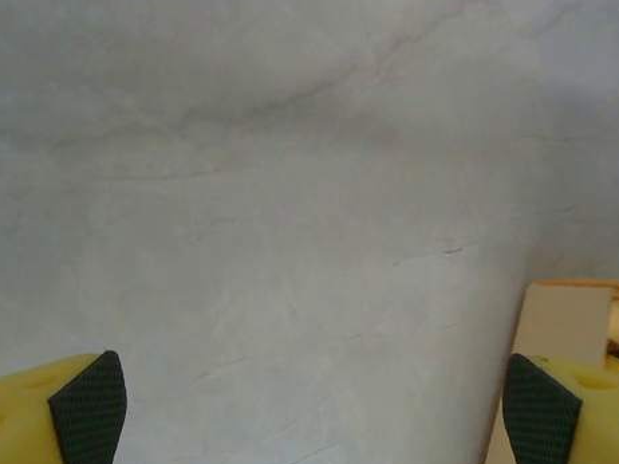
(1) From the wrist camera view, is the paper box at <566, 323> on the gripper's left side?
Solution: no
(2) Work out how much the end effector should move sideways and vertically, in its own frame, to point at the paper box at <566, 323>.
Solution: right by 3.7 inches; down by 2.2 inches
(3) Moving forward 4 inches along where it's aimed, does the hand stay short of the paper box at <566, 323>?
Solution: no
